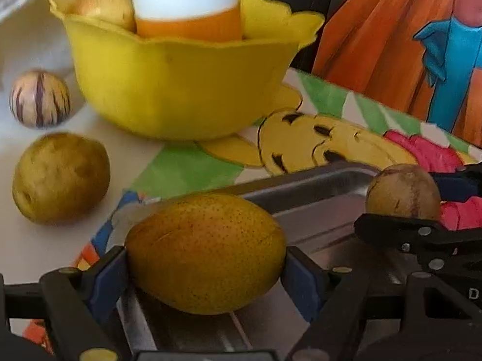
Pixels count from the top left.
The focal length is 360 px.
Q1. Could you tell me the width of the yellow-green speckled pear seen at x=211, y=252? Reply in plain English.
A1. Somewhere near 62 millimeters.

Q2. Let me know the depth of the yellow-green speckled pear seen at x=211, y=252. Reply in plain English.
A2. It's about 125 millimeters away.

